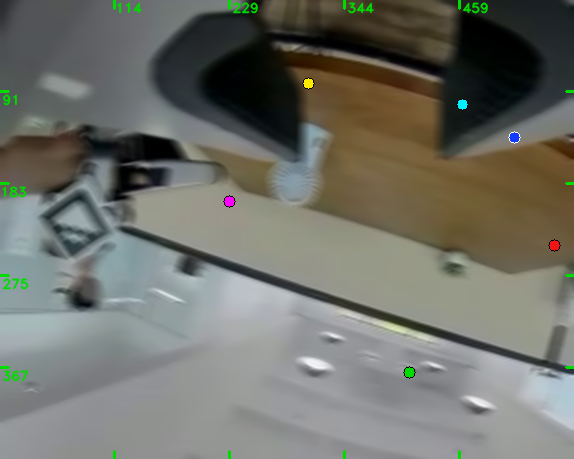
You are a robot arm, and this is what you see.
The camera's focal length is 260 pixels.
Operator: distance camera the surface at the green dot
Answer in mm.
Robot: 5042
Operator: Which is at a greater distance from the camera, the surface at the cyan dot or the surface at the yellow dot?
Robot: surface at the yellow dot
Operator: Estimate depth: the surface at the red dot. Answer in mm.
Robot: 368
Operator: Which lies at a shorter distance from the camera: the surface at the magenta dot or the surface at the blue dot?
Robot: surface at the blue dot
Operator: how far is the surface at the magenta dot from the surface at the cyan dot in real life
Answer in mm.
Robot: 955
